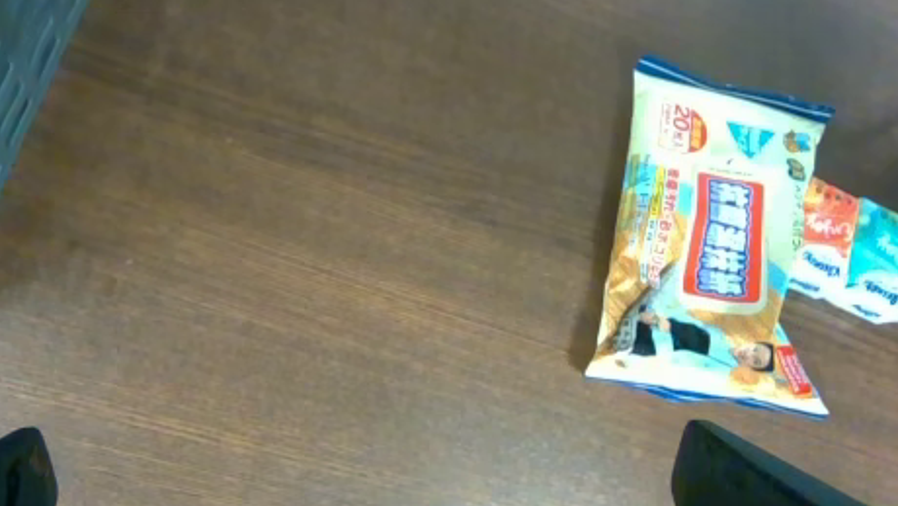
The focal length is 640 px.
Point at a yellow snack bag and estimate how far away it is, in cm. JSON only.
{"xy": [693, 344], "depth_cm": 38.1}
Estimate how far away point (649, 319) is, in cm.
38.7
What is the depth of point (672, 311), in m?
0.387
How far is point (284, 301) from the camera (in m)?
0.369
